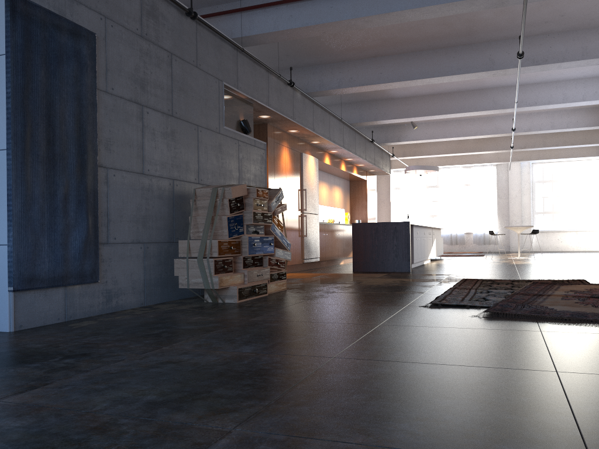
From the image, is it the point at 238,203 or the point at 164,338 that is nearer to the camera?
the point at 164,338

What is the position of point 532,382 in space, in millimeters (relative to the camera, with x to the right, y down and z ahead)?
(919, 640, 2255)

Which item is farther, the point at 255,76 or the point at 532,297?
the point at 255,76

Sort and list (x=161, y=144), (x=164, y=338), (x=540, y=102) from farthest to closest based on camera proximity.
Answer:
1. (x=540, y=102)
2. (x=161, y=144)
3. (x=164, y=338)

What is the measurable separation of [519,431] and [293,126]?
8.28 metres

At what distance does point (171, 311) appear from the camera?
4.74 metres

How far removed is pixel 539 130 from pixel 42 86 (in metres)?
12.8

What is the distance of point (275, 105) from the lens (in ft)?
27.2

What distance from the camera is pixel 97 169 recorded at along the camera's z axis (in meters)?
4.61

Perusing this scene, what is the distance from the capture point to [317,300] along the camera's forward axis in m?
5.47

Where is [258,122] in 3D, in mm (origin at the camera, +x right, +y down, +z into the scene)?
(-1101, -1988, 9079)

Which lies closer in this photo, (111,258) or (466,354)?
(466,354)

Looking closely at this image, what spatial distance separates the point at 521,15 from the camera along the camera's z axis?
7798 mm

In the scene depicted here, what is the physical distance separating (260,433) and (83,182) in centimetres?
344

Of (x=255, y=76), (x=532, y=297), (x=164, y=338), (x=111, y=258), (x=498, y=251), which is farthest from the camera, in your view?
(x=498, y=251)

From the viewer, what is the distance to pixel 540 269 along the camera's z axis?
9.83 metres

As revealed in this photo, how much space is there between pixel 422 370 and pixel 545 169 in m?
21.7

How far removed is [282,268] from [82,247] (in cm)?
272

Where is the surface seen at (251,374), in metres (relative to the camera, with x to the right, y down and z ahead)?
(-0.34, 0.66, 2.47)

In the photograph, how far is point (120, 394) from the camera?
7.13ft

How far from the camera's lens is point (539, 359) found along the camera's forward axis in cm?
268

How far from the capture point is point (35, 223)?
3.97 metres

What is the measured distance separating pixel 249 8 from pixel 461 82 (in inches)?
226
